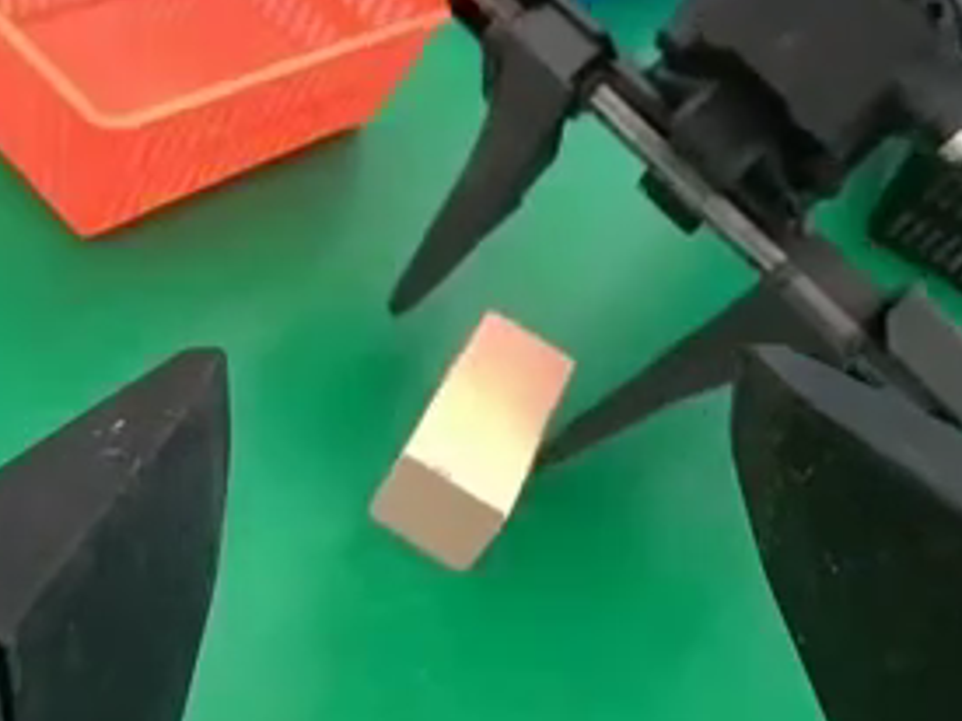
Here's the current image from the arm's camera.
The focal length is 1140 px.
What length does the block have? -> 6.8 cm
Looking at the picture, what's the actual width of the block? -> 3.0 cm
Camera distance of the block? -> 29.3 cm
